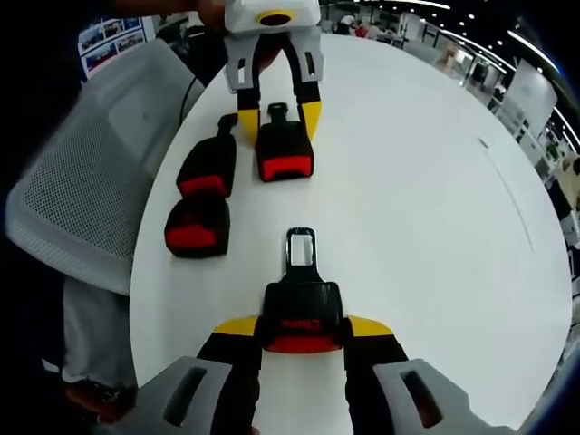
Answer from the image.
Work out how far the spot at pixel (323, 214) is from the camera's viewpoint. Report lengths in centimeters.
Approximately 17.5 cm.
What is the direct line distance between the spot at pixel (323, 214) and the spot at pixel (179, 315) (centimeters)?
Close to 16.0 cm.
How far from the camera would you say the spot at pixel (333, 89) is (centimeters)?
Around 30.1 cm.
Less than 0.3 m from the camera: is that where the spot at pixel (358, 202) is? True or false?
true
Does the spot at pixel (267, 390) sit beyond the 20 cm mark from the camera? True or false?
false
